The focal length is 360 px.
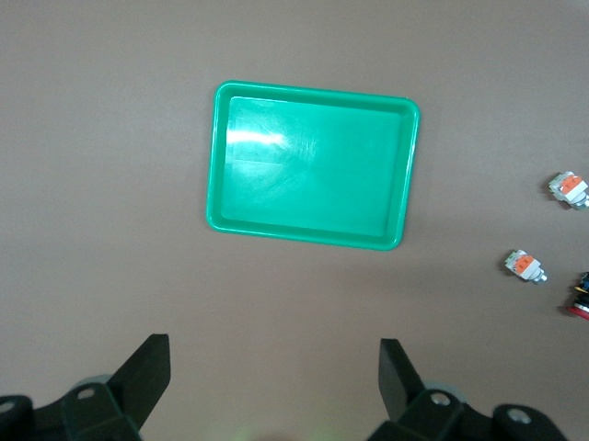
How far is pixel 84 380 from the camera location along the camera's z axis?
697 mm

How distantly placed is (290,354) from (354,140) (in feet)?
1.343

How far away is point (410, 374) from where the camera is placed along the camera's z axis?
120 mm

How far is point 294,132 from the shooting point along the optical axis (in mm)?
610

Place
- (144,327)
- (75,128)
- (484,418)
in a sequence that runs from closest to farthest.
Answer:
(484,418) < (75,128) < (144,327)

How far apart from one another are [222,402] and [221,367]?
0.076 m

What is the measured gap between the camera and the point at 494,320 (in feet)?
2.119

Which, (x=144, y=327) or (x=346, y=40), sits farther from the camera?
(x=144, y=327)

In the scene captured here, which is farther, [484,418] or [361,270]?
[361,270]

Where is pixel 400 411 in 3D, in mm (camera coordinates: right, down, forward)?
(34, 62, 116)

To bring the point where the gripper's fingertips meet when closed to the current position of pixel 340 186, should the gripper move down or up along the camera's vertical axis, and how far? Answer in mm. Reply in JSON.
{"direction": "up", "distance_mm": 127}

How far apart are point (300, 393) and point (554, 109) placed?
673 millimetres

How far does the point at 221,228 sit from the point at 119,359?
0.342 meters

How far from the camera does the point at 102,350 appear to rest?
0.687m

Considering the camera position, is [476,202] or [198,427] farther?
[198,427]

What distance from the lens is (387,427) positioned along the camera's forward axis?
0.282 feet

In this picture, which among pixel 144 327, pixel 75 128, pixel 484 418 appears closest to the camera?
pixel 484 418

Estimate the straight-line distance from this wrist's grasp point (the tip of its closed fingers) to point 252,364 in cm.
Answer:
55.8

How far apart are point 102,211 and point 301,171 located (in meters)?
0.369

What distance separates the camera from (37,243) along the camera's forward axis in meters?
0.660

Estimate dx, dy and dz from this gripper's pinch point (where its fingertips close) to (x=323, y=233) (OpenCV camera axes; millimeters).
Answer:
(56, -46, 461)

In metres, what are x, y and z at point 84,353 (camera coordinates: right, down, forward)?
(-0.416, 0.252, 0.690)

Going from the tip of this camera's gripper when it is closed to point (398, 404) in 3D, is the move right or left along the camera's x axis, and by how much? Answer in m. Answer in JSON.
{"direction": "right", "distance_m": 0.045}

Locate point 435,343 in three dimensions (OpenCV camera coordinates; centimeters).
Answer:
(25.6, 22.0, 65.6)

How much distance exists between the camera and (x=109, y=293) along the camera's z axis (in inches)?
26.34

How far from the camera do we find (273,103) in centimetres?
60.4

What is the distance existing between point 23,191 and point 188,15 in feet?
1.422
